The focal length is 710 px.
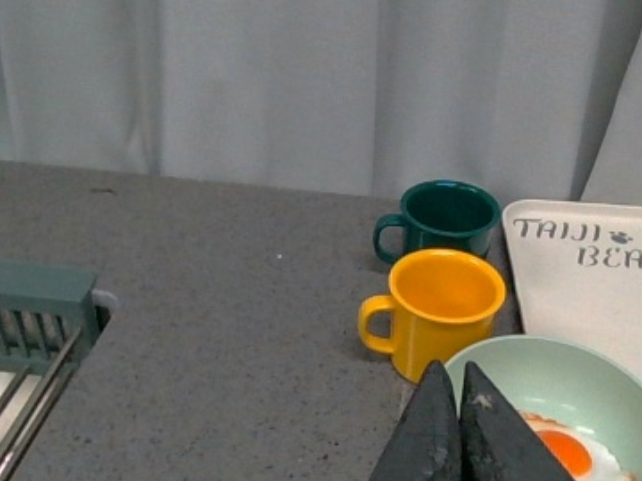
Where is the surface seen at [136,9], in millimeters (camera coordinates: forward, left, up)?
(640, 160, 202)

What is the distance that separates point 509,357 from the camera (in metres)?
0.432

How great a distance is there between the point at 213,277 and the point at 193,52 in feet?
0.673

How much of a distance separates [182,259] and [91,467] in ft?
0.706

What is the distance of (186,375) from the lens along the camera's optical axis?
0.488 meters

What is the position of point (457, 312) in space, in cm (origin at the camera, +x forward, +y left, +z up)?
(48.7, -9.5, -5.0)

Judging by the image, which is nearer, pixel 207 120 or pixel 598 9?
pixel 598 9

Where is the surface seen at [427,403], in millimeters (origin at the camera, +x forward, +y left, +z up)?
(87, -13, -20)

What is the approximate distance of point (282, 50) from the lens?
0.619 m

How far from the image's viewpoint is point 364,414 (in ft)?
1.496

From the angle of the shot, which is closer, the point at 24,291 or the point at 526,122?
the point at 24,291

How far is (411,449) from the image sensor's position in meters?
0.078

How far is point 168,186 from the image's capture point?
0.707 metres

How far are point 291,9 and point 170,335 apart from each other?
0.930ft

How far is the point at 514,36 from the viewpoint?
0.574 meters

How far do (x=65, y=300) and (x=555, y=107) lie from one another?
0.430 meters

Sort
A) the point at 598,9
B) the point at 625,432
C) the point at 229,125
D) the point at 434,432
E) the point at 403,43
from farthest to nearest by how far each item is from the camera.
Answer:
the point at 229,125 > the point at 403,43 > the point at 598,9 > the point at 625,432 > the point at 434,432

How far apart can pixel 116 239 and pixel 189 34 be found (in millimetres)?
188

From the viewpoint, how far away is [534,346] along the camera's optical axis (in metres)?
0.430

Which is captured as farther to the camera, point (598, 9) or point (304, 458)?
point (598, 9)

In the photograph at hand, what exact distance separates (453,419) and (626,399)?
367mm

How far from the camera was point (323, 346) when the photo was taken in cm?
51.1

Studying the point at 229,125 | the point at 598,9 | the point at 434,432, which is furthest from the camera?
the point at 229,125
